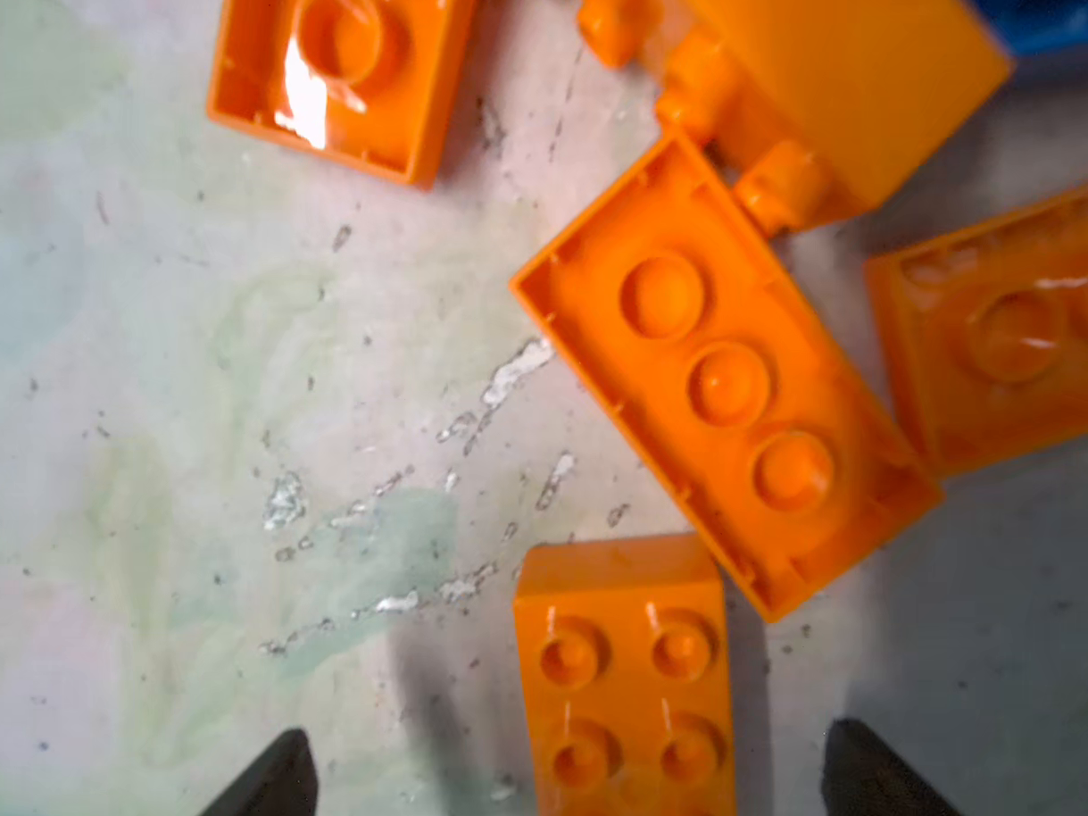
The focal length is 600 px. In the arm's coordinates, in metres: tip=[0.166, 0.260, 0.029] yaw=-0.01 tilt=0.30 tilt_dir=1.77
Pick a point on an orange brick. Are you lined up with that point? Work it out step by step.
Orange brick: pixel (621, 612)
Going straight down, the gripper lands at: (555, 757)
Gap right in the picture ≈ 0.010 m
Gap up in the picture ≈ 0.023 m
Picture right, in the arm's axes = (cos(yaw), sin(yaw)) = (cos(-0.01), sin(-0.01)) = (1.000, -0.010)
Picture up, in the arm's axes = (-sin(yaw), cos(yaw)) = (0.010, 1.000)
Move = gap right * picture right + gap up * picture up = 0.010 * (1.000, -0.010) + 0.023 * (0.010, 1.000) = (0.010, 0.023) m
Goal = tip + move = (0.166, 0.260) + (0.010, 0.023) = (0.176, 0.283) m
Length of the move = sqrt(0.010^2 + 0.023^2) = 0.025 m
Lined up (within 0.02 m)? 0.025 >= 0.02, so no
